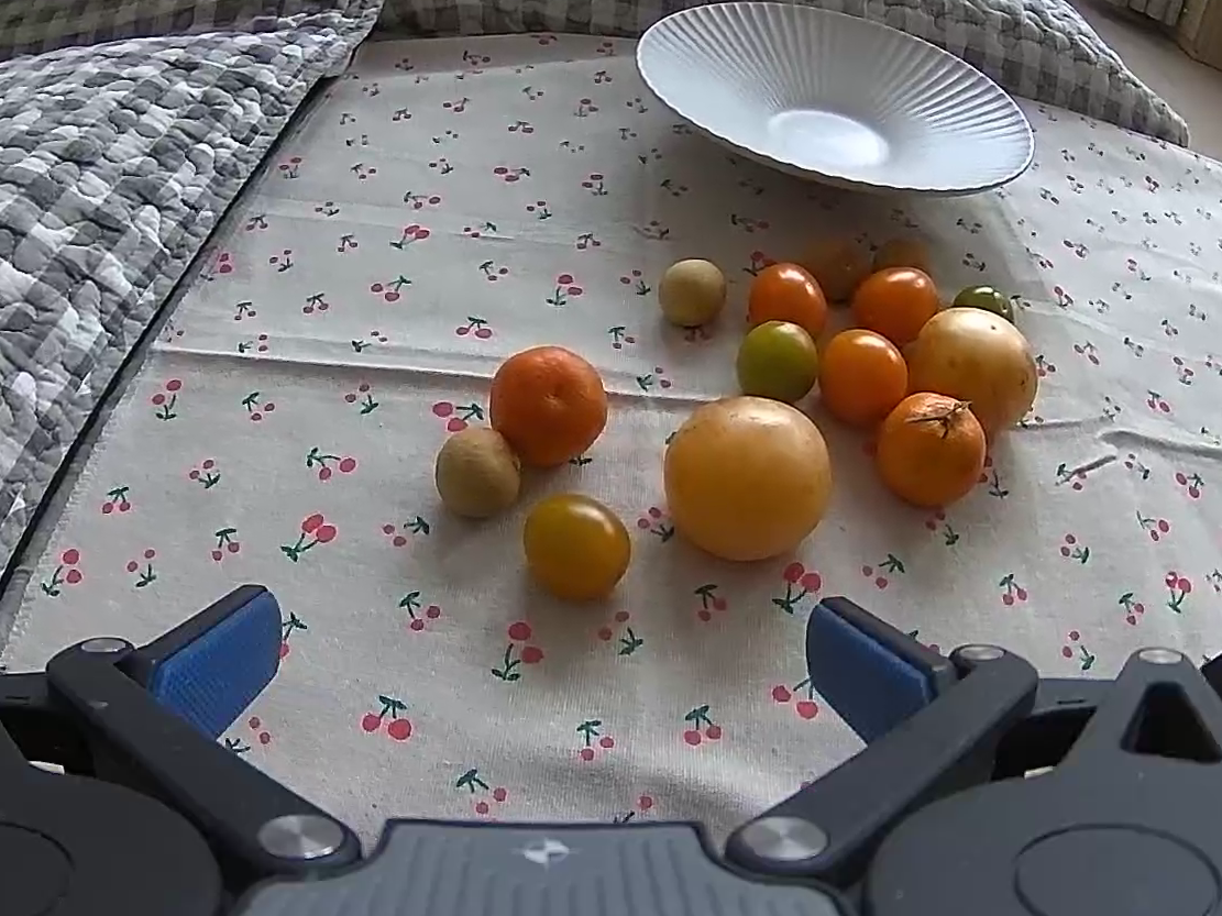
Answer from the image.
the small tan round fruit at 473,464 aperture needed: 3 centimeters
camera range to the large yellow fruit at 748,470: 23 centimeters
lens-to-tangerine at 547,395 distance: 25 centimeters
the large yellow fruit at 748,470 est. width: 5 centimeters
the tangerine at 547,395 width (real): 4 centimeters
